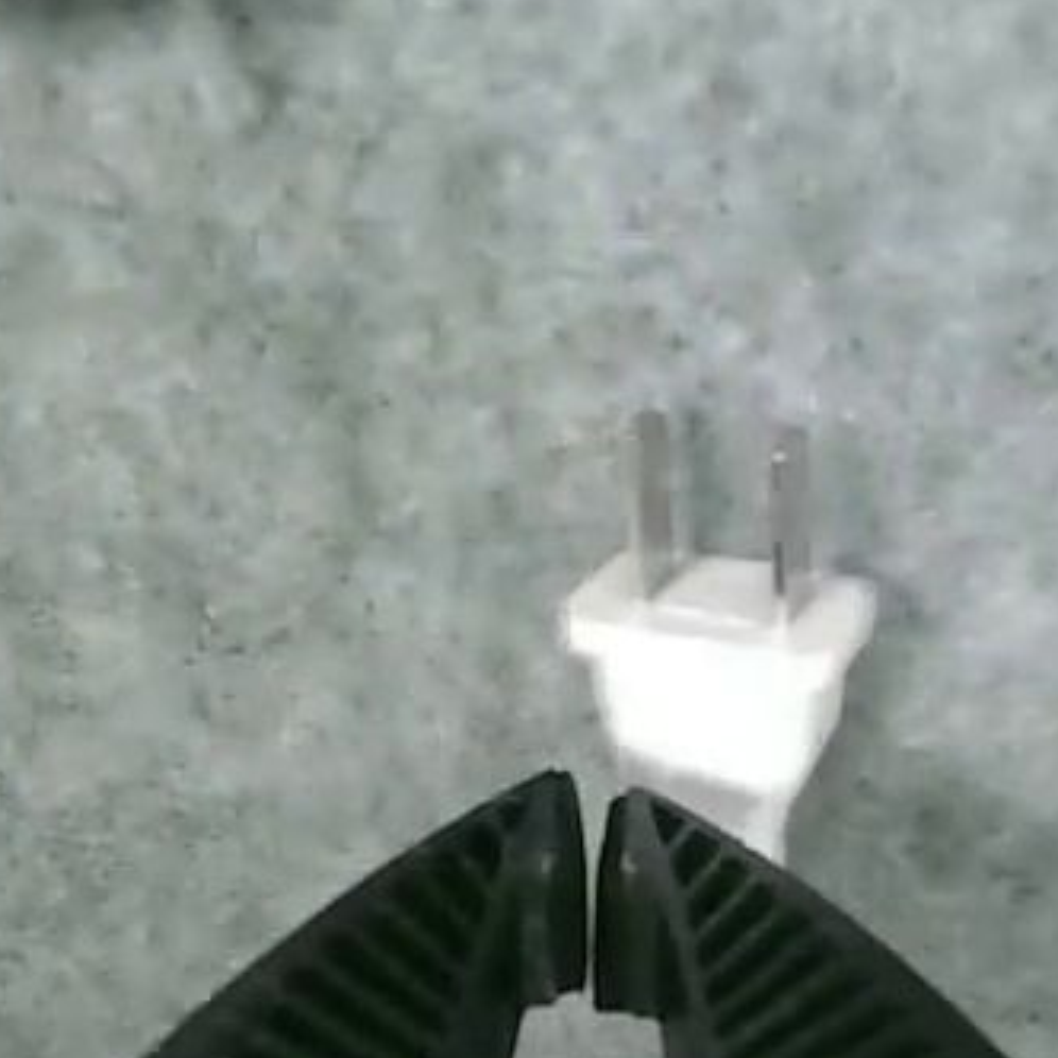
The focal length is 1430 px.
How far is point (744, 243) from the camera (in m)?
0.116
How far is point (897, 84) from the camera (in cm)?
10.8
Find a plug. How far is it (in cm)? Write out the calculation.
Position in the image: (724, 670)
Edge pixels: (589, 576), (848, 665)
Span in pixels = sqrt((848 - 589)^2 + (665 - 576)^2) = 274 px
Physical span ≈ 2.5 cm
Distance from the camera = focal length * physical span / span in pixels = 1430 * 2.5 / 274 = 13.0 cm
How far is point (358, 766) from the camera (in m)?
0.147
